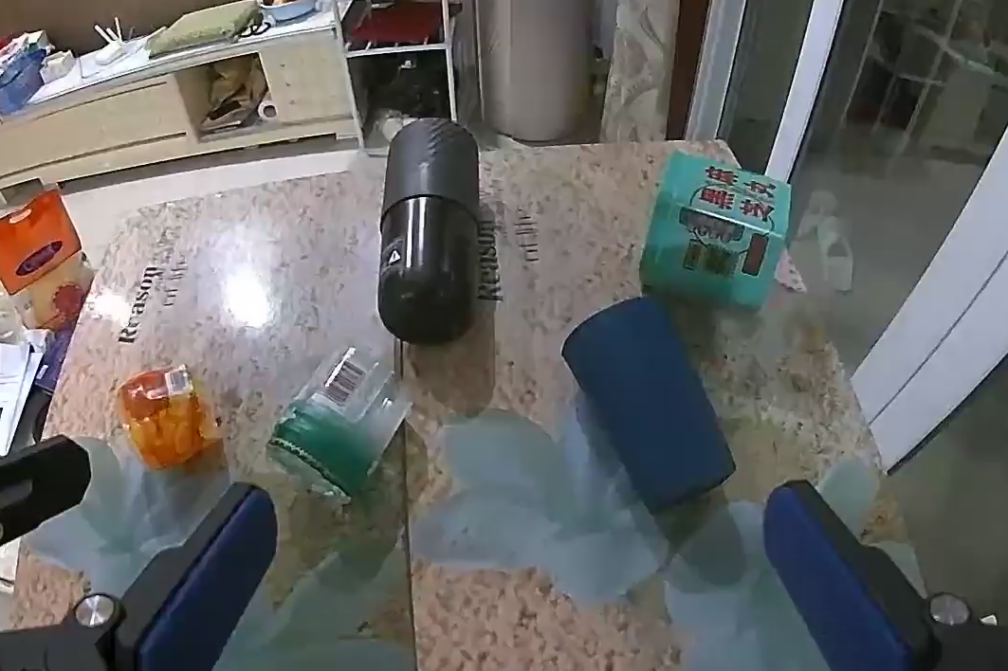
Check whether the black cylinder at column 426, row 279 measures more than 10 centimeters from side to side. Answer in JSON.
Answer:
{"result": false}
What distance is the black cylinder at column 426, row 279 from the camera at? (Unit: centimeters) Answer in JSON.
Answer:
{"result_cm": 37.5}
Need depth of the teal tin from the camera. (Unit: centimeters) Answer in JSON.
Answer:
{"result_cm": 36.8}
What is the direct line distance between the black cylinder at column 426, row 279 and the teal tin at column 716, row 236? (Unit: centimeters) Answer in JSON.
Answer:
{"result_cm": 19.3}
